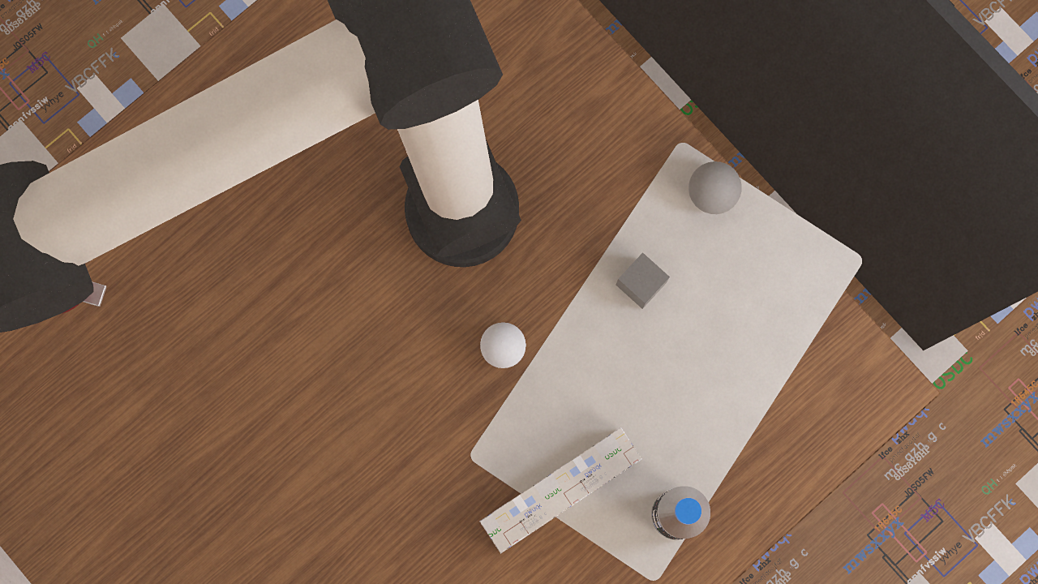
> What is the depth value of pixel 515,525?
Roughly 2.03 m
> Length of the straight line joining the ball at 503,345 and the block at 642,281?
Roughly 0.19 m
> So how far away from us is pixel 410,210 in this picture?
Roughly 2.10 m
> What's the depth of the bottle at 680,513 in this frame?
Roughly 1.93 m
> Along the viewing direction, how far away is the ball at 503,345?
Roughly 2.05 m
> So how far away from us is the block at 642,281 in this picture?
Roughly 2.08 m
